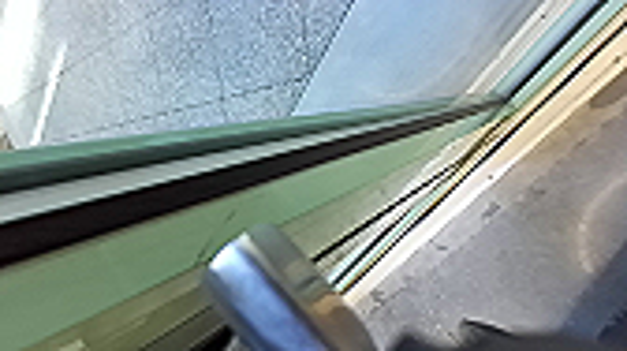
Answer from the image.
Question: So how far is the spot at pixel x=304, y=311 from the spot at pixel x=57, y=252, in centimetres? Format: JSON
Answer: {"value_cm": 9.3}

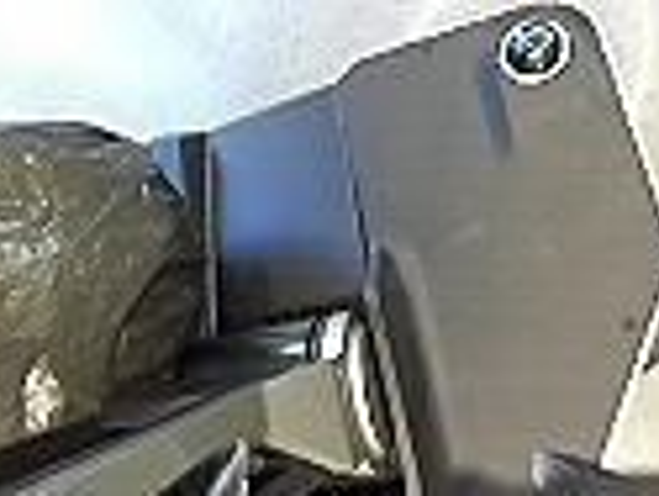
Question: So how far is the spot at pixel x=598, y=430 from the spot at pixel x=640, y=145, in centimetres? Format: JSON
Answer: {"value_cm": 21.4}

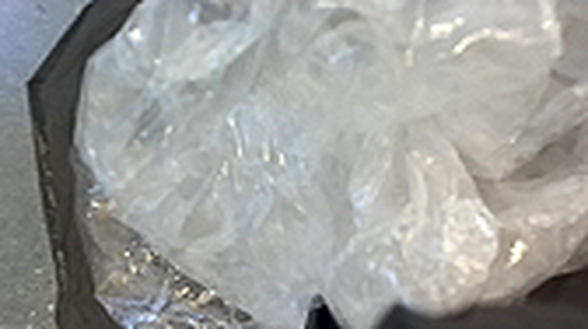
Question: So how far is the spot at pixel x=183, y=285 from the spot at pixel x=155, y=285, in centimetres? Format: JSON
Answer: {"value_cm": 1.6}

